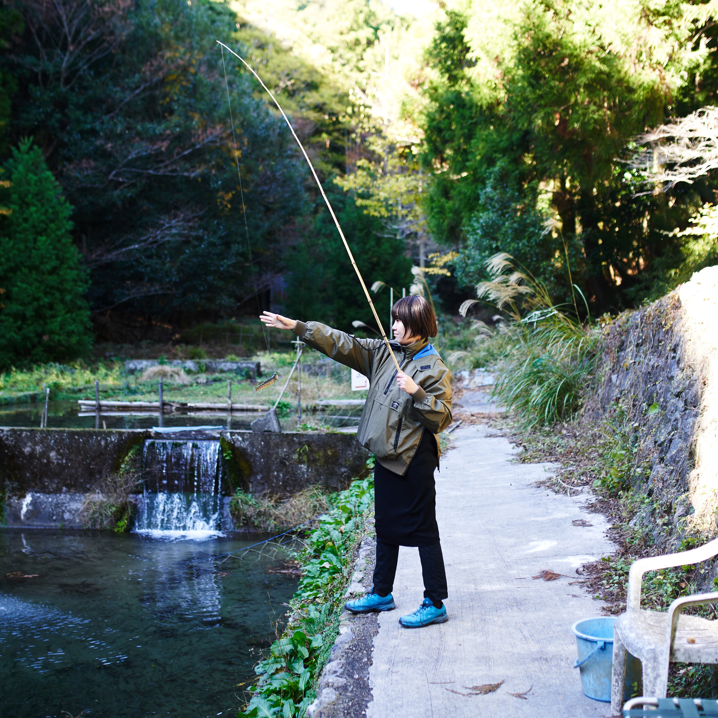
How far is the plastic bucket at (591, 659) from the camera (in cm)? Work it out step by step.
Edges: (599, 617), (594, 699)
Physical size: about 31.9 cm
Size in pixels = sqrt((599 - 594)^2 + (699 - 617)^2) = 82 px
Focal length: about 730 px
Distance from the camera = focal length * physical size / size in pixels = 730 * 31.9 / 82 = 284.0 cm
